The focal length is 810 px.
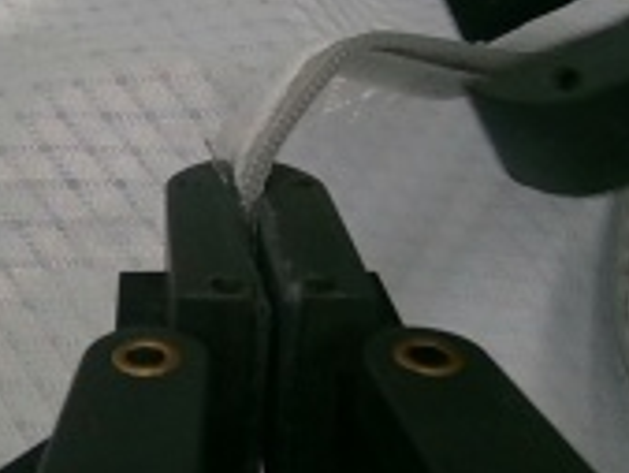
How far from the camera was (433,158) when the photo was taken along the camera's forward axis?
0.605 feet

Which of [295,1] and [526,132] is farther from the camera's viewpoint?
[295,1]

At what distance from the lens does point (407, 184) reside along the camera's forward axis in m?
0.181

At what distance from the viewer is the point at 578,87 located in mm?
92

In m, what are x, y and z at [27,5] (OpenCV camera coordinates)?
(-0.072, -0.058, 0.192)

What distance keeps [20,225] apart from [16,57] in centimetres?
4.6

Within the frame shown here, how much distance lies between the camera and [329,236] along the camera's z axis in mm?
90

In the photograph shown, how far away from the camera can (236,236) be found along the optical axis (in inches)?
3.53

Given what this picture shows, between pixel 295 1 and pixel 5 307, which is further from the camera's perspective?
pixel 295 1

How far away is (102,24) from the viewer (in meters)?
0.192

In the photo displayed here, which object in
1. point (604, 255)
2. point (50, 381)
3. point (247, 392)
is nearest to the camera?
point (247, 392)

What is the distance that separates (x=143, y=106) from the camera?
178mm

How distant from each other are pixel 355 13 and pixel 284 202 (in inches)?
4.75

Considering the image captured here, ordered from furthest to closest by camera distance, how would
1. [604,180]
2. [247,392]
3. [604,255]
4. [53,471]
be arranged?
1. [604,255]
2. [604,180]
3. [247,392]
4. [53,471]

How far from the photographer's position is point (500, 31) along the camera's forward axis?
0.126 metres

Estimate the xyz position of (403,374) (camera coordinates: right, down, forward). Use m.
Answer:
(0.007, 0.011, 0.069)

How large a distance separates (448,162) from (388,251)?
0.027 metres

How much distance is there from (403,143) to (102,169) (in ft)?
0.219

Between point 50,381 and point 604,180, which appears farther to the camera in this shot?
point 50,381

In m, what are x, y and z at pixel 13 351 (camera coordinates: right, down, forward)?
(-0.058, 0.023, 0.151)

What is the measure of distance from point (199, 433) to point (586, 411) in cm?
12.5

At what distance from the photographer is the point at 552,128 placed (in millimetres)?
95

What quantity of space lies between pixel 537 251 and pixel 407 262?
0.028m
